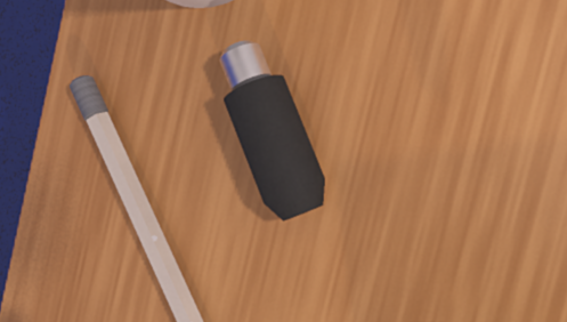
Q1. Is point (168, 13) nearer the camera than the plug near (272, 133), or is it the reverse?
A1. plug near (272, 133)

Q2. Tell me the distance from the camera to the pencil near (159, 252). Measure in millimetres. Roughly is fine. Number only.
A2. 200

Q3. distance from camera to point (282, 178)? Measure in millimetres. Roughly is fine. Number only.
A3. 175

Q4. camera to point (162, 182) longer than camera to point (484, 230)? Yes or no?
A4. yes

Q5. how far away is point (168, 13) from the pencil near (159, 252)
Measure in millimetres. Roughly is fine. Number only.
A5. 80

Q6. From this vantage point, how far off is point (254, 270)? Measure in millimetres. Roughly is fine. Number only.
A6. 198

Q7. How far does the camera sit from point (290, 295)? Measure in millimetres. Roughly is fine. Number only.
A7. 195

